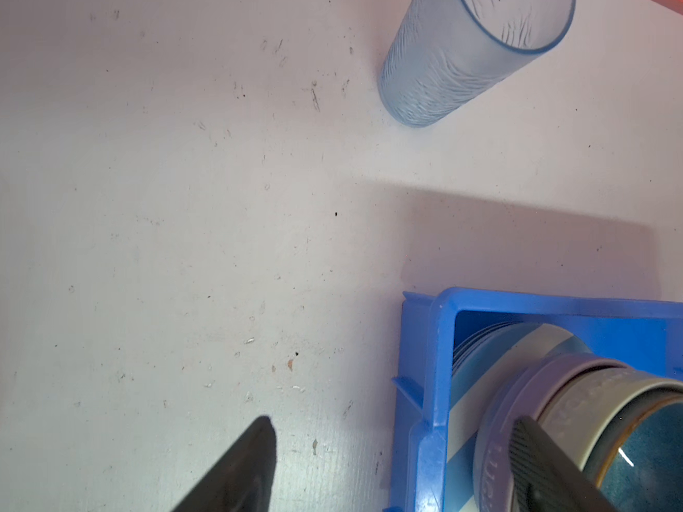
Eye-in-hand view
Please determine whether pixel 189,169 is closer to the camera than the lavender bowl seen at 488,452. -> Nope.
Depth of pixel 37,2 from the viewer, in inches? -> The camera sees pixel 37,2 at a depth of 10 in.
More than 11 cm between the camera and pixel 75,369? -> Yep.
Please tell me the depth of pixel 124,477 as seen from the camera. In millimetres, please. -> Along the camera's viewing axis, pixel 124,477 is 260 mm out.
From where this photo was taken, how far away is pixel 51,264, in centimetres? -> The camera sees pixel 51,264 at a depth of 25 cm.
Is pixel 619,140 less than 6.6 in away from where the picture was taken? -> Nope.
